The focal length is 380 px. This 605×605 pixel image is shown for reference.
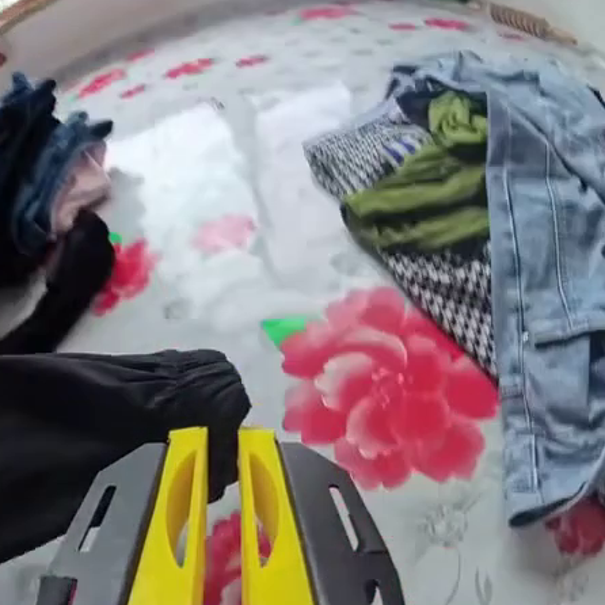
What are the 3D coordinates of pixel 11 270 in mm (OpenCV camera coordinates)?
(-387, -74, 435)

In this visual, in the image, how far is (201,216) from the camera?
0.484 m

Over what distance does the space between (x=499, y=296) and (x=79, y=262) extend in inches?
16.78

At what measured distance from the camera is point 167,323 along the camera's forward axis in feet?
1.243

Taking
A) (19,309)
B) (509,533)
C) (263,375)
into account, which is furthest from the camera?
(19,309)

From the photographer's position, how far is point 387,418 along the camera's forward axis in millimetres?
292

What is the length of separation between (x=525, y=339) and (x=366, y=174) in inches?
9.44

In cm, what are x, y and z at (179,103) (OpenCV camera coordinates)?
(-22.4, -43.3, 75.6)

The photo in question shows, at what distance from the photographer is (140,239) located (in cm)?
47.7

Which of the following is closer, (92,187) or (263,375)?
(263,375)

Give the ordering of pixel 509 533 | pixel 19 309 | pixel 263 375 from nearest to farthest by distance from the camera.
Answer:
pixel 509 533 → pixel 263 375 → pixel 19 309

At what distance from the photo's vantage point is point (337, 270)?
396 millimetres

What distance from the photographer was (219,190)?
20.30 inches

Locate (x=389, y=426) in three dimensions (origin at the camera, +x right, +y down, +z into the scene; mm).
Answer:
(71, 91, 288)

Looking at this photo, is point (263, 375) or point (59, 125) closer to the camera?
point (263, 375)

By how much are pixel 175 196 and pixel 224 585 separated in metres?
0.487

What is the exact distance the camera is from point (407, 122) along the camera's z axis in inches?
18.28

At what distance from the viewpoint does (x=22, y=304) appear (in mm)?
445

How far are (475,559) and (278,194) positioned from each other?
43.3 cm

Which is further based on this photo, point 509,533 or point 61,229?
point 61,229

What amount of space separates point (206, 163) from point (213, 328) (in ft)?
1.040

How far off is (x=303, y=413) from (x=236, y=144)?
1.490 feet

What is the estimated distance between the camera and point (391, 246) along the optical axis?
37.8 cm
